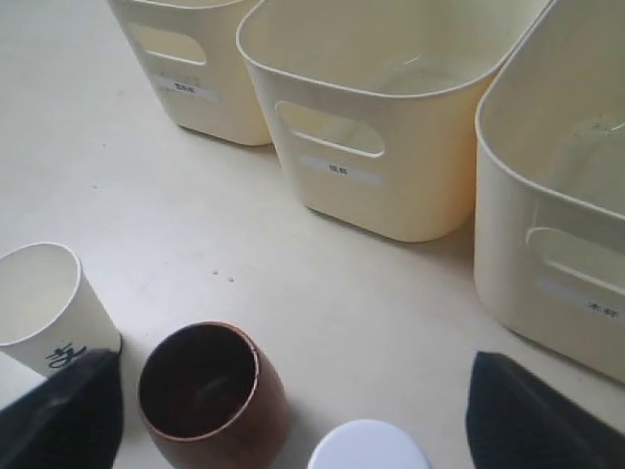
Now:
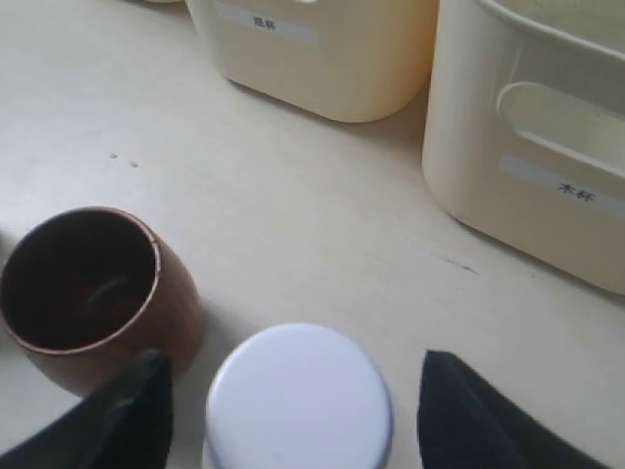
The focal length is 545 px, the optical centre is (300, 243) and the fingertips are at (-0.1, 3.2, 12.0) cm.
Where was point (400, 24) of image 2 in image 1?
[447, 172]
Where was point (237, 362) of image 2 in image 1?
[322, 451]
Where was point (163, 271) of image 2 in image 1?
[260, 374]
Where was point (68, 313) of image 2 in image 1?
[182, 407]
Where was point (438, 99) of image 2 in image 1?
[479, 232]
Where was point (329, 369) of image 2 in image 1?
[390, 452]
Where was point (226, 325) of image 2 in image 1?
[306, 420]
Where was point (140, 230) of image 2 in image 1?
[242, 340]
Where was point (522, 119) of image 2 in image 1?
[547, 251]
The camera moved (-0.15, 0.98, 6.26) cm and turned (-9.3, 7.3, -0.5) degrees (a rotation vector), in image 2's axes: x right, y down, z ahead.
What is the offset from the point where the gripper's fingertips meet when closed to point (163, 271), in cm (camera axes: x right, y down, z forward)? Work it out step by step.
In image 1: (260, 374)
Lens distortion: small
With the camera's turn undone = (260, 374) rotated by (9.3, -7.3, 0.5) degrees = (190, 284)
Disparity in x = 190 - 163 = 27 px
Pixels from centre = 190 - 300 = -110 px
Depth = (focal length * move right - pixels from centre * move ahead) / disparity = (545 * (-0.15) - (-110) * 6.26) / 27 = (-81.75 - (-688.6)) / 27 = 606.85 / 27 = 22.5 cm
Right of the camera = (x - centre x) * depth / focal length = (163 - 300) * 22.5 / 545 = -5.7 cm
Down from the camera = (y - centre y) * depth / focal length = (271 - 243) * 22.5 / 545 = 1.2 cm
From the fingertips = (right, down, depth) - fingertips = (-5.7, 1.2, 22.5) - (-0.1, 3.2, 12.0) = (-5.6, -2.0, 10.5) cm
Between the fingers? no
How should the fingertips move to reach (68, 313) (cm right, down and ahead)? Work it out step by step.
In image 1: (182, 407)
Lens distortion: small
With the camera's turn undone = (182, 407) rotated by (9.3, -7.3, 0.5) degrees = (111, 317)
Disparity in x = 111 - 68 = 43 px
Pixels from centre = 111 - 300 = -189 px
Depth = (focal length * move right - pixels from centre * move ahead) / disparity = (545 * (-0.15) - (-189) * 6.26) / 43 = (-81.75 - (-1183.14)) / 43 = 1101.39 / 43 = 25.6 cm
Right of the camera = (x - centre x) * depth / focal length = (68 - 300) * 25.6 / 545 = -10.9 cm
Down from the camera = (y - centre y) * depth / focal length = (313 - 243) * 25.6 / 545 = 3.3 cm
From the fingertips = (right, down, depth) - fingertips = (-10.9, 3.3, 25.6) - (-0.1, 3.2, 12.0) = (-10.8, 0.1, 13.6) cm
Between the fingers? no
